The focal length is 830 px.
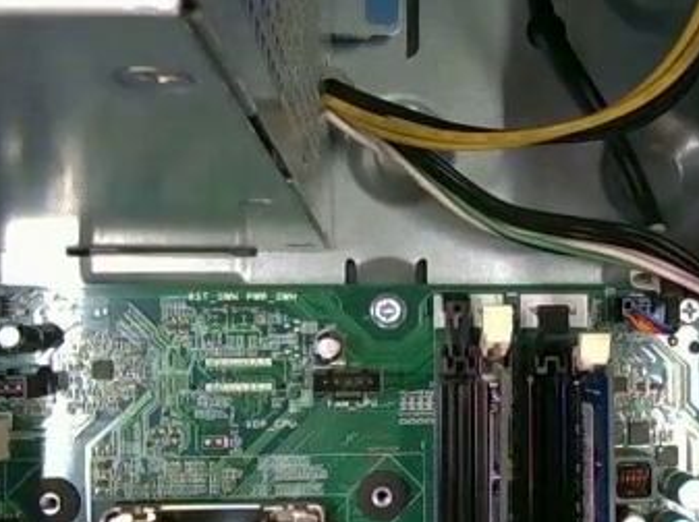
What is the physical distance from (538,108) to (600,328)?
0.058 m

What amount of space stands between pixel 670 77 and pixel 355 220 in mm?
85

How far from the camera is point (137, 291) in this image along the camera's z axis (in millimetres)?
197

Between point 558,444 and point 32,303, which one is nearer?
point 558,444

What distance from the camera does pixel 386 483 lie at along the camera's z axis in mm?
190

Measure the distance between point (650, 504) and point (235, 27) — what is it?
0.158 meters

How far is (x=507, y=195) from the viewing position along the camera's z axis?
0.204 meters

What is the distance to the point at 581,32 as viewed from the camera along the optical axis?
20.9 cm

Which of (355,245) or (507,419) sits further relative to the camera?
(355,245)

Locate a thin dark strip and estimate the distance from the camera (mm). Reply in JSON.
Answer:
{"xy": [536, 481], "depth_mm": 180}

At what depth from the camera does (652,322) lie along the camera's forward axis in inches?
7.32

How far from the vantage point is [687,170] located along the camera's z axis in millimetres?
204

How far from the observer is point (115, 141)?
3.56 inches

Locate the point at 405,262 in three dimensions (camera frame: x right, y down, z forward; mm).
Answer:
(14, 0, 204)

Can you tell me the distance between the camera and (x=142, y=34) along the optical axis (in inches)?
2.29

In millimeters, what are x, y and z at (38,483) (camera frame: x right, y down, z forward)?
(-70, 51, 193)

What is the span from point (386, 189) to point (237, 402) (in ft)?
0.206

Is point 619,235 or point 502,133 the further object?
point 619,235
